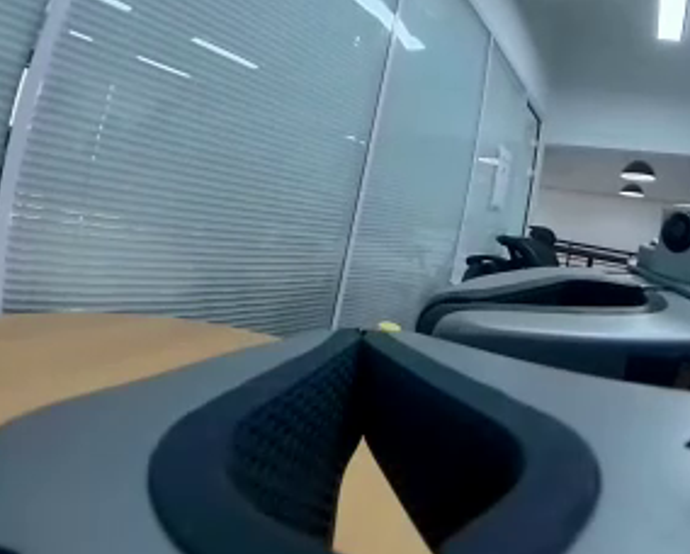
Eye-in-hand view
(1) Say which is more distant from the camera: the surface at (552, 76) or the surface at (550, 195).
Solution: The surface at (550, 195)
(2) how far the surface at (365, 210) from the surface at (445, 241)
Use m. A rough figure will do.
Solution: ~0.8 m
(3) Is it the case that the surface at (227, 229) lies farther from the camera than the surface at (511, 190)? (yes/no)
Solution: No
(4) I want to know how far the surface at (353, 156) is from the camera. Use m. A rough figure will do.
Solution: ~1.3 m
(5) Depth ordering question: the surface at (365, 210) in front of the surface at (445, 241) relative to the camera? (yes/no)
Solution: Yes
